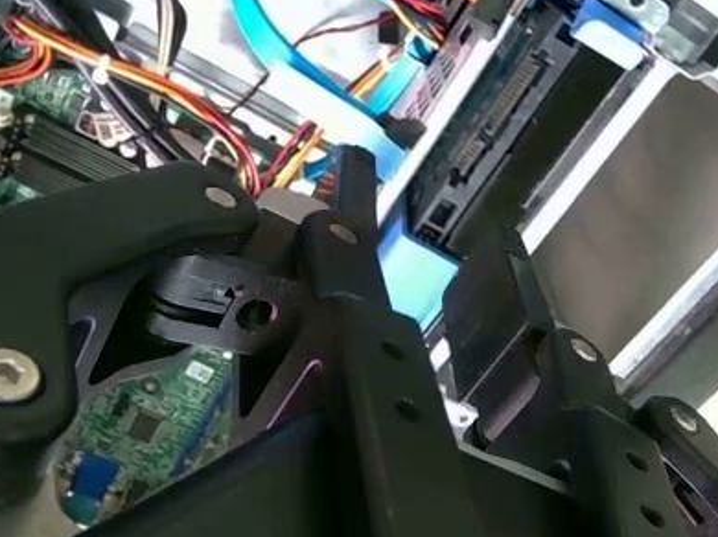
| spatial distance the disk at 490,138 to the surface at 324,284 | 10.0 cm. |
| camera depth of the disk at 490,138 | 18.7 cm. |
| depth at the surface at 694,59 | 17.1 cm. |
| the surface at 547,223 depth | 19.7 cm. |
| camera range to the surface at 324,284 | 10.1 cm. |
